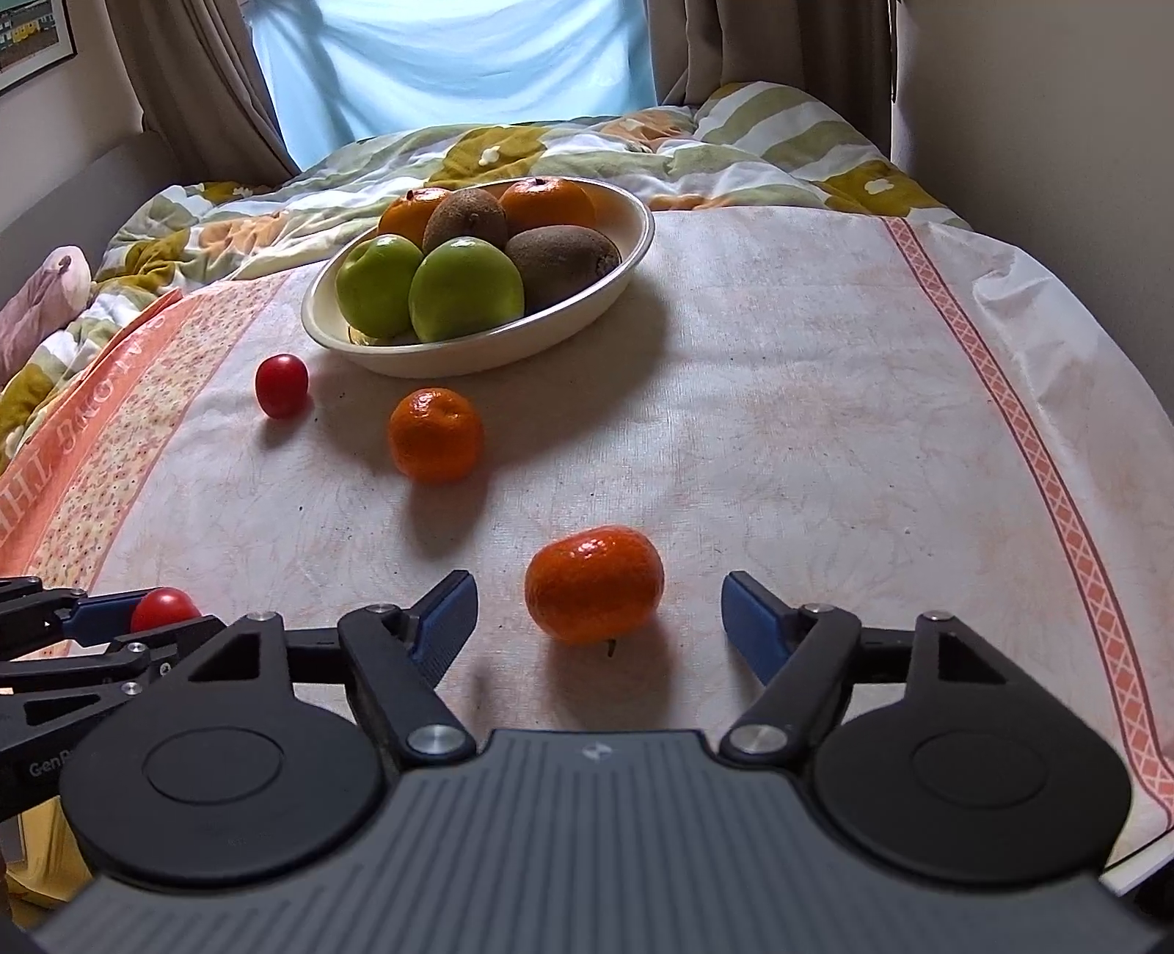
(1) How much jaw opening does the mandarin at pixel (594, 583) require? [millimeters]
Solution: 40
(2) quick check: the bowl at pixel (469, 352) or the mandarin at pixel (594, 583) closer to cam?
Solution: mandarin
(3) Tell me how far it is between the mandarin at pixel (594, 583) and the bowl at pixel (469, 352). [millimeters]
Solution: 125
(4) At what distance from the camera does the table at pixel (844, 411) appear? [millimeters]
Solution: 214
